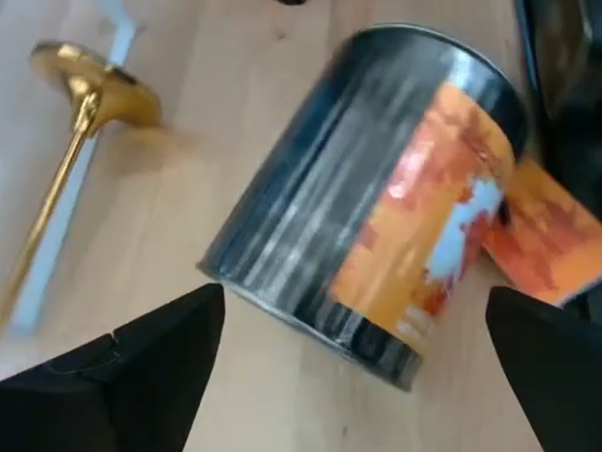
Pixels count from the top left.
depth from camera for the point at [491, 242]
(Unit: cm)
15.9 cm.

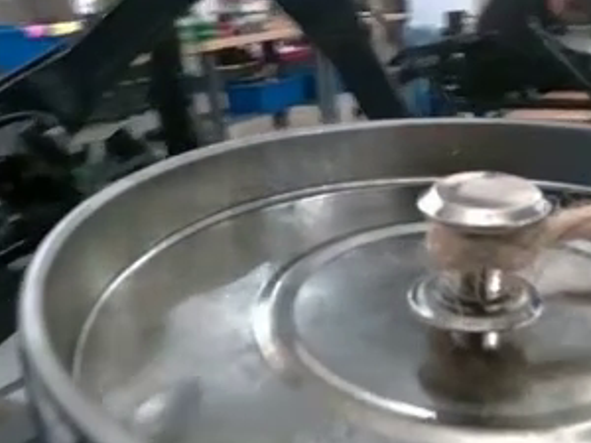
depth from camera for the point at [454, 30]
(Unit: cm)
187.8 cm.

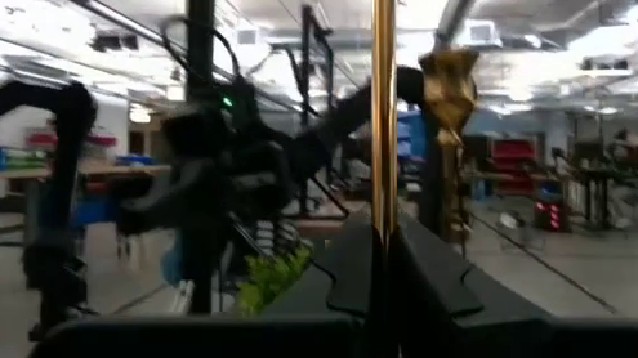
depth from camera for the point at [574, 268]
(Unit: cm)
381.3 cm.

